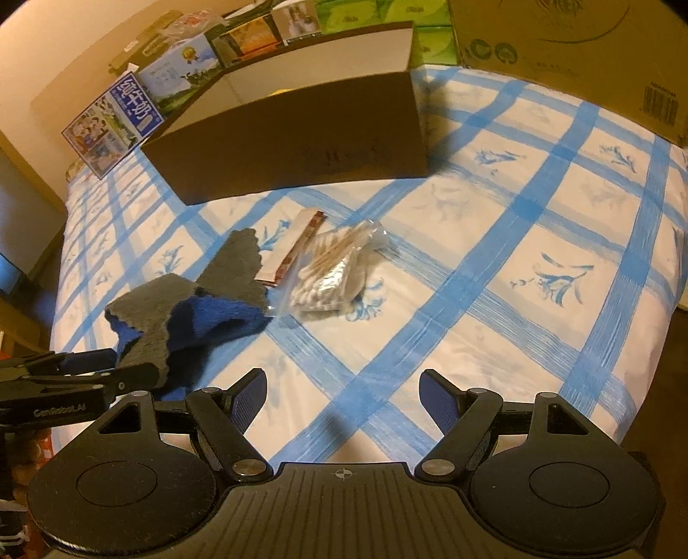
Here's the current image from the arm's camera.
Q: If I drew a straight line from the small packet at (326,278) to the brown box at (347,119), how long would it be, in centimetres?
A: Straight line: 15.0 centimetres.
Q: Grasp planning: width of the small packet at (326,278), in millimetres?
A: It's about 91 millimetres across.
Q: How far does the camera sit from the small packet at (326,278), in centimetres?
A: Close to 24.1 centimetres.
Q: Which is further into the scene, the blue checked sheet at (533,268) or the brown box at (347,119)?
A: The brown box, by depth.
